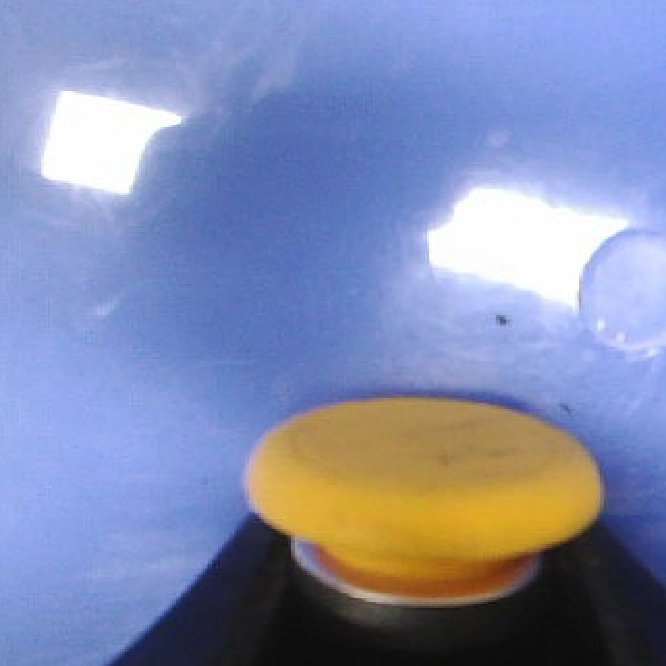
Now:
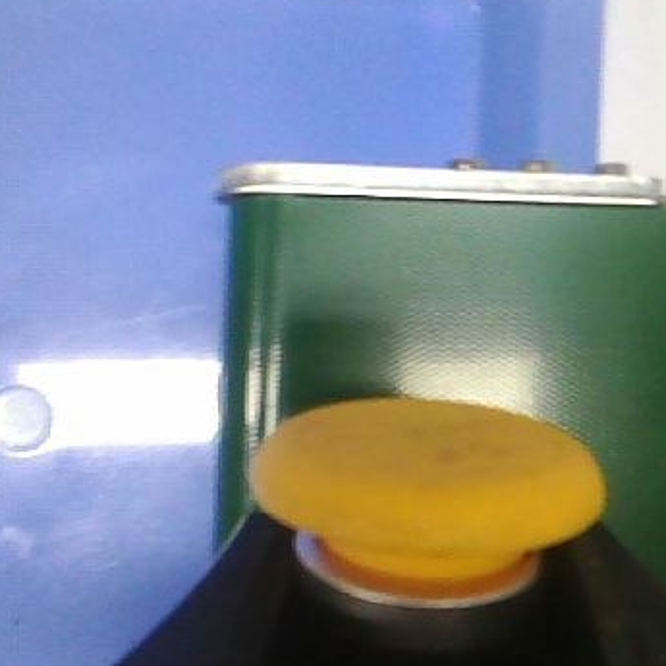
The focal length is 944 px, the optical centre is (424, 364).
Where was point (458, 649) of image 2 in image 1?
moved
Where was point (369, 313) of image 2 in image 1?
out of view
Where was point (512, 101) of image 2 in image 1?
out of view
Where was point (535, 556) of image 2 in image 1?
moved
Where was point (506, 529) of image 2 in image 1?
moved
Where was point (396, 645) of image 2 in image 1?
moved
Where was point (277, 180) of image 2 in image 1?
out of view
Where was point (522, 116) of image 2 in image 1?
out of view
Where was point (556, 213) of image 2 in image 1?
out of view
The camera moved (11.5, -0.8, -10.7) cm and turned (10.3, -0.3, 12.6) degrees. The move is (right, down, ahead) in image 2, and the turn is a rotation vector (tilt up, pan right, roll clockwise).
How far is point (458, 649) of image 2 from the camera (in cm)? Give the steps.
In image 1: it moved, so can't triangulate
Estimated depth: about 10.5 cm
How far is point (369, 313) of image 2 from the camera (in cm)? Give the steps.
In image 1: out of view, so can't triangulate
Estimated depth: about 17.0 cm
